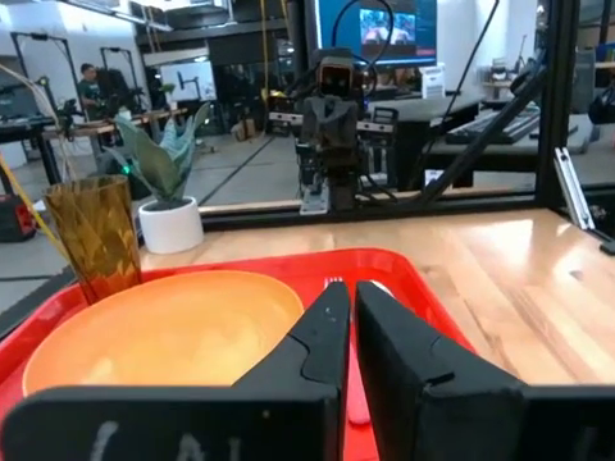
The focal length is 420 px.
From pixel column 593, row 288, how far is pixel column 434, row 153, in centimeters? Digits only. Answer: 63.3
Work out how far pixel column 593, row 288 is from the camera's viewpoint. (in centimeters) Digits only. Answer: 45.7
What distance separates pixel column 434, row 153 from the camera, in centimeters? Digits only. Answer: 103.4
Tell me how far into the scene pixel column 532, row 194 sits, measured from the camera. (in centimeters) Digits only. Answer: 75.5
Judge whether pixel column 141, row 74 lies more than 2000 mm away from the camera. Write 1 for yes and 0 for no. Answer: 1
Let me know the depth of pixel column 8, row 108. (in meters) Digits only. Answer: 4.100
